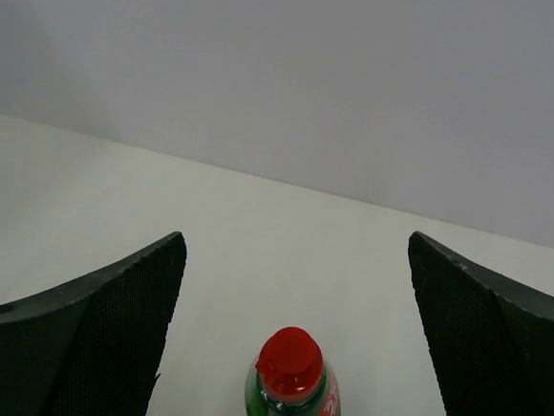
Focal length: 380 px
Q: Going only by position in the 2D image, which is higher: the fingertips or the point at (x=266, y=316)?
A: In the 2D image, the fingertips appear higher than the point at (x=266, y=316).
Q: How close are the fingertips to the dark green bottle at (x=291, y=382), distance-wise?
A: Around 7.0 cm, I'd say.
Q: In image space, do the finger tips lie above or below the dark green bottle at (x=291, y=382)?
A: In the shot, the finger tips are above the dark green bottle at (x=291, y=382).
